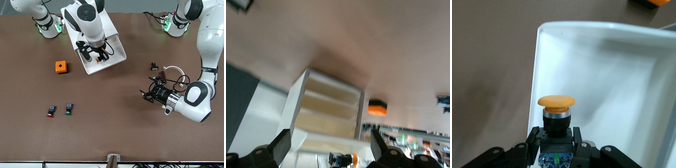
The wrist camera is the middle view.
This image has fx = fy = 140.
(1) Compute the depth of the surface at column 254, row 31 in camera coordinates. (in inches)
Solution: About 15 inches
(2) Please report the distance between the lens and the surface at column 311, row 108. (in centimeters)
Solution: About 51 centimeters
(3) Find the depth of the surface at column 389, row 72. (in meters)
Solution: About 0.42 meters
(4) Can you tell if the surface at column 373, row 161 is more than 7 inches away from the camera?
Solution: No
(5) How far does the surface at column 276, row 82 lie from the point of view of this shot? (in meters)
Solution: About 0.81 meters
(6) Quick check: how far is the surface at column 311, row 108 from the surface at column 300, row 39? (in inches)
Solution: About 10 inches
